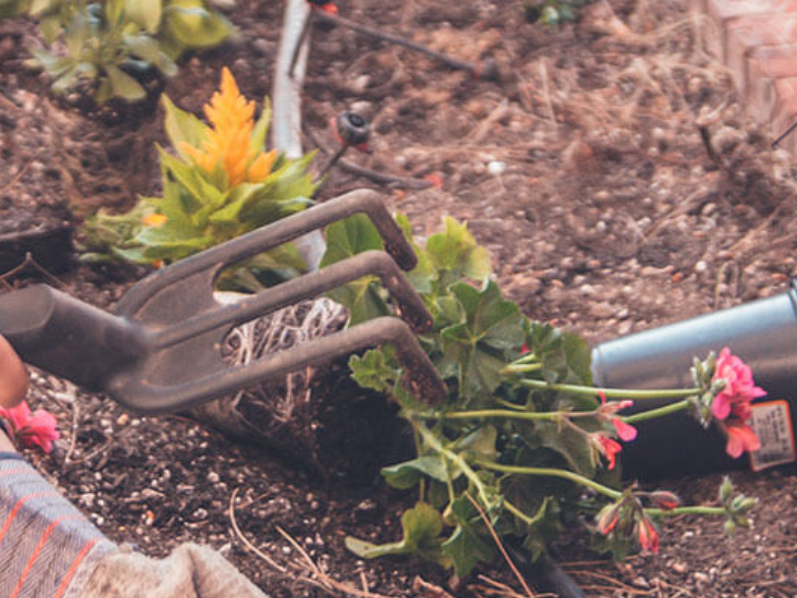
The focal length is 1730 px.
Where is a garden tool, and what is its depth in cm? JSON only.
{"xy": [181, 324], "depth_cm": 66.6}
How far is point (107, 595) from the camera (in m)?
0.67
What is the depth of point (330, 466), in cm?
86.2
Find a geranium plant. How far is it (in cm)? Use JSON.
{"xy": [519, 418], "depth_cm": 78.3}
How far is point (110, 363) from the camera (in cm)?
65.4
